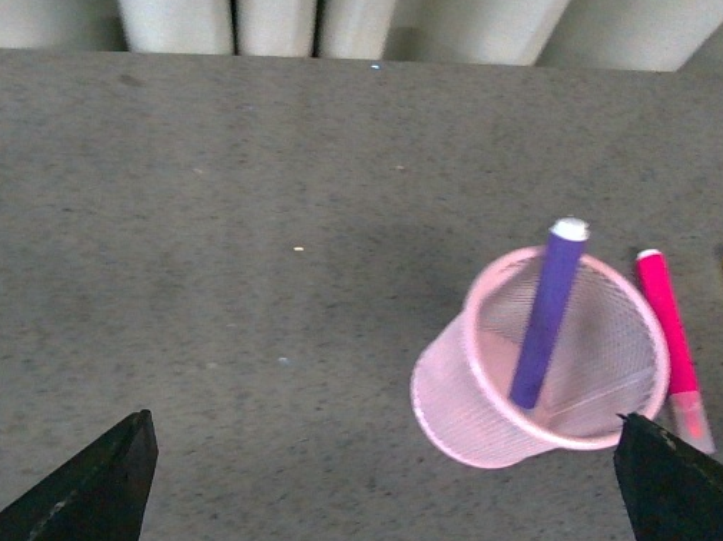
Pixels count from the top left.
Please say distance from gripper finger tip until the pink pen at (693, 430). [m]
0.302 metres.
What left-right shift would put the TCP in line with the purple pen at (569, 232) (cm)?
Right 8.8 centimetres.
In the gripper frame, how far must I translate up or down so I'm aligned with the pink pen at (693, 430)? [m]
Down 0.149 metres.
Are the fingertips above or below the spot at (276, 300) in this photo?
Below.
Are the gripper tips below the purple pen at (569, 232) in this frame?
Yes.
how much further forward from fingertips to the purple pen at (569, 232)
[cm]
13.7 centimetres.
